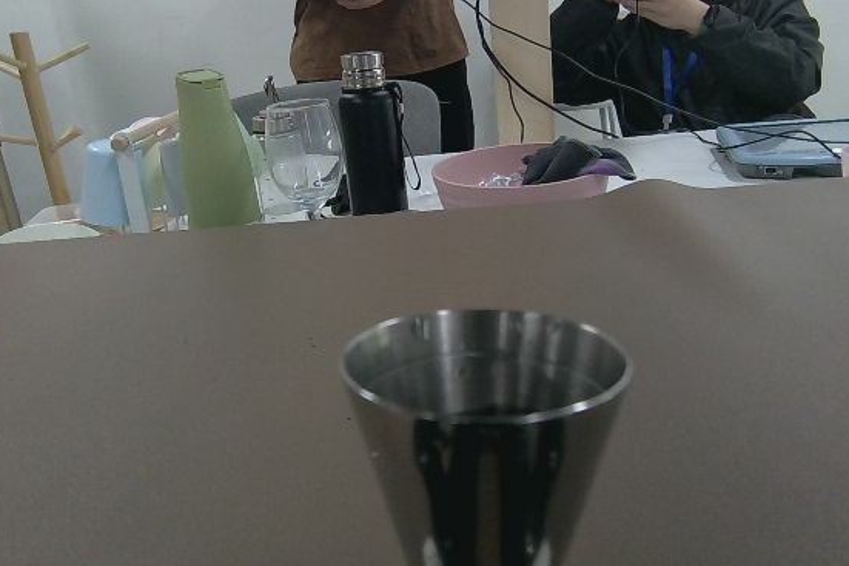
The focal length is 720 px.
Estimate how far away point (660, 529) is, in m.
0.250
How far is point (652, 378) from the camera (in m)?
0.342
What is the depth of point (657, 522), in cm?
25.3
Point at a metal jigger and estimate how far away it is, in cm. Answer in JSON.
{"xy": [483, 406], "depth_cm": 13.3}
